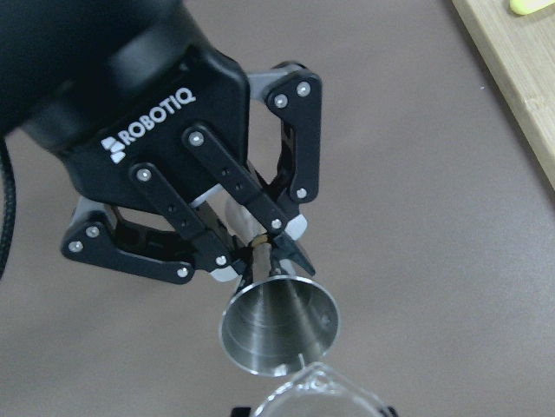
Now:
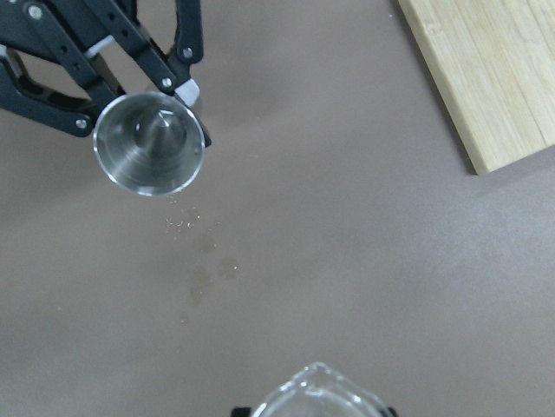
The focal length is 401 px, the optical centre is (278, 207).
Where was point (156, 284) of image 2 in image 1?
[228, 401]
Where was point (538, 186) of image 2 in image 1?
out of view
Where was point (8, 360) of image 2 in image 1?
out of view
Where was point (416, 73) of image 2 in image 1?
[516, 151]
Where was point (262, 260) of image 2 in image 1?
[348, 372]
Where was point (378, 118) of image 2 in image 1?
[475, 204]
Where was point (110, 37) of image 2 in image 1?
[218, 185]
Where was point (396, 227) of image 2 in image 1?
[503, 332]
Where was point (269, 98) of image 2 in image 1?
[350, 185]
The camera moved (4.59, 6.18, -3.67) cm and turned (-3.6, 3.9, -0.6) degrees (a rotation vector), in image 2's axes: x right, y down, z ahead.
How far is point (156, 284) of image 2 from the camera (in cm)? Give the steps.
Match in image 1: (228, 401)
Lens distortion: small
Without the rotation = (228, 401) rotated by (3.6, -3.9, 0.6) degrees = (200, 372)
Shift in y = 372 - 284 = 88 px
Pixels from centre = 372 - 207 = 165 px
Depth = (focal length × move down - pixels from centre × move ahead) / shift = (401 × 6.18 - 165 × (-3.67)) / 88 = (2478.18 - (-605.55)) / 88 = 3083.73 / 88 = 35.0 cm
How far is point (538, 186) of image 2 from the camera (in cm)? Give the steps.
Match in image 1: out of view, so can't triangulate
Estimated depth ≈ 38.0 cm
